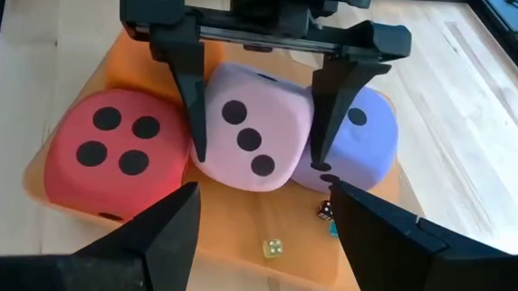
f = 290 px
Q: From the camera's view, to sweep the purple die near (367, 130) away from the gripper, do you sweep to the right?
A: Yes
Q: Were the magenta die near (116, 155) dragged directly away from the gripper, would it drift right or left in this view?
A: Left
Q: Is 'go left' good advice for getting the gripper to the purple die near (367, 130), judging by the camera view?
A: No
